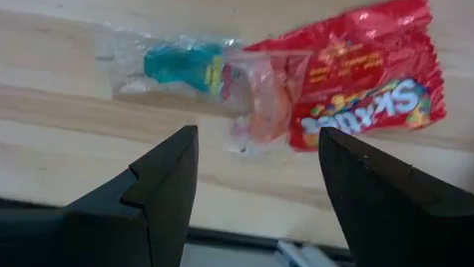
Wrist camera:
Tell me whether the red packet at (357, 91) is above or below the gripper axis in the wrist view, and how far.
=> 3 mm up
With 20 mm more along my pointing direction, would I still be short of the red packet at (357, 91)? (Y/N)
=> Y
L/R offset to the red packet at (357, 91) from the tips?
=> 45 mm right
